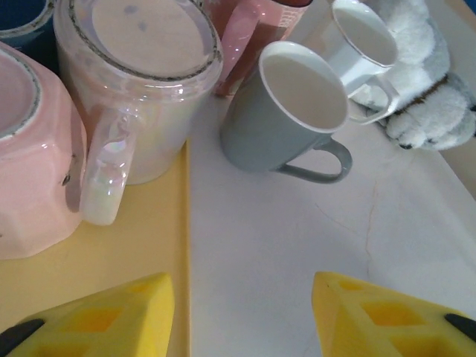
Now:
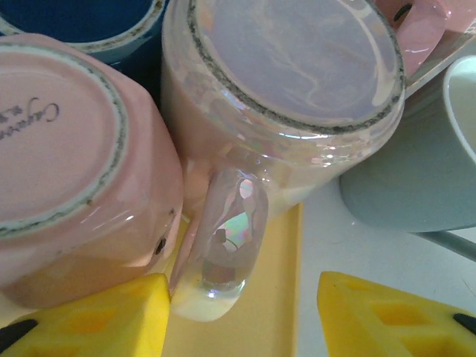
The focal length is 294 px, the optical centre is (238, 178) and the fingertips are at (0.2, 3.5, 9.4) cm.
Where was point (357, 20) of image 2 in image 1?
[180, 9]
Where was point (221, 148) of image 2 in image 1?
[108, 100]
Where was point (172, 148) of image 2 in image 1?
[74, 110]
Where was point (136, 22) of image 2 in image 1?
[35, 17]
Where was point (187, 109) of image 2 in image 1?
[80, 75]
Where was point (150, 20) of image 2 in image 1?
[46, 16]
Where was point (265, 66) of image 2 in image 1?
[126, 45]
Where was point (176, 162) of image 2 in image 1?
[79, 122]
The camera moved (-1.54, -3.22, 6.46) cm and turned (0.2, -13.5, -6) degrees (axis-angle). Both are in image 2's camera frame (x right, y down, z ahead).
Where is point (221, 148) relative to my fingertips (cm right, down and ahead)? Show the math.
Same point in image 1: (108, 100)
Lens distortion: small
With the camera's turn undone = (108, 100) rotated by (-0.2, 13.5, 6) degrees = (192, 98)
Parallax in y = 98 - 148 = -50 px
Pixels from centre = 98 - 178 = -80 px
Depth = (focal length × move down - pixels from centre × move ahead) / parallax = (294 × (-3.22) - (-80) × 6.46) / (-50) = (-946.68 - (-516.8)) / (-50) = -429.88 / (-50) = 8.6 cm
Right of the camera = (x - centre x) × depth / focal length = (221 - 238) × 8.6 / 294 = -0.5 cm
Down from the camera = (y - centre y) × depth / focal length = (148 - 178) × 8.6 / 294 = -0.9 cm
Offset = (right, down, depth) - fingertips = (-0.5, -0.9, 8.6) - (0.2, 3.5, 9.4) = (-0.7, -4.4, -0.8) cm
Would closing now pinch that exact spot? no
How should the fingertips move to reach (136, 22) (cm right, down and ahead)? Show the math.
Same point in image 1: (35, 17)
Lens distortion: too large to triangulate
Estimated depth ≈ 10.9 cm
Right of the camera = (x - centre x) × depth / focal length = (136 - 238) × 10.9 / 294 = -3.8 cm
Down from the camera = (y - centre y) × depth / focal length = (22 - 178) × 10.9 / 294 = -5.8 cm
Offset = (right, down, depth) - fingertips = (-3.8, -5.8, 10.9) - (0.2, 3.5, 9.4) = (-4.0, -9.3, 1.5) cm
Would closing now pinch that exact spot? no
